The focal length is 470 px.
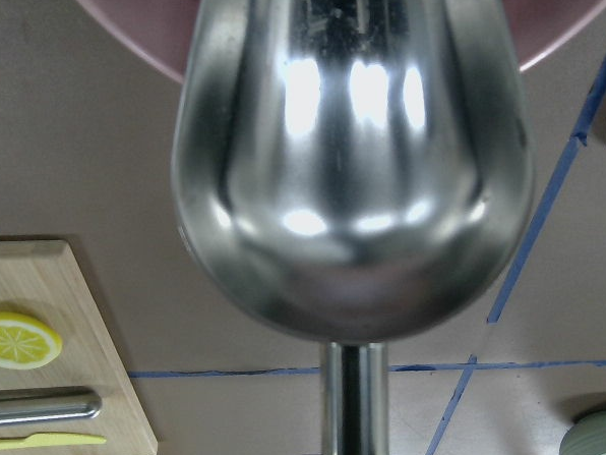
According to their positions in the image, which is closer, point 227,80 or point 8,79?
point 227,80

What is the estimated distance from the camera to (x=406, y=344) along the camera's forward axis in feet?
1.439

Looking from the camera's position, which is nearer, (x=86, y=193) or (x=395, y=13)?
(x=395, y=13)

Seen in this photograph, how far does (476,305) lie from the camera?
1.321 feet

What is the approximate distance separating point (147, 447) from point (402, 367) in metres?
0.299

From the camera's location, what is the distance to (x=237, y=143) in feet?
0.301

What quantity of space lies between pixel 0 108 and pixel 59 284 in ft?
0.434

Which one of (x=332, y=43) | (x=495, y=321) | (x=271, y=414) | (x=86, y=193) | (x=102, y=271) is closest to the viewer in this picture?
(x=332, y=43)

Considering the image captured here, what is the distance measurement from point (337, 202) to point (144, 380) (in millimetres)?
436

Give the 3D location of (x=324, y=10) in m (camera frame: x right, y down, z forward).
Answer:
(0.004, -0.040, 0.088)

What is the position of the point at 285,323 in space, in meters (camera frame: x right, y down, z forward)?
(-0.004, 0.020, 0.100)

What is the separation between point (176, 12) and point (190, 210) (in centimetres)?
10.5

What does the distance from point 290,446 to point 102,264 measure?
35.3cm

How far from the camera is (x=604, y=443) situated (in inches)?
19.92

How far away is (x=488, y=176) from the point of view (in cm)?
9.3

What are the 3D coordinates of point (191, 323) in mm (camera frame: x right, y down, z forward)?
(-95, 82, 405)

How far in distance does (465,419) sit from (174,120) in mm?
474

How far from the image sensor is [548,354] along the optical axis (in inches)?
18.10

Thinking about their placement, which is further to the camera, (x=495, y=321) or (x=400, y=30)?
(x=495, y=321)

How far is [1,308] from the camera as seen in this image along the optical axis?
1.170 ft

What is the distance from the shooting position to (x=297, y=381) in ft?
1.555

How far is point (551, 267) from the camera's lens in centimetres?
37.4

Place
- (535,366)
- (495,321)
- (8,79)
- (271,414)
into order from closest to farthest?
(8,79) < (495,321) < (535,366) < (271,414)
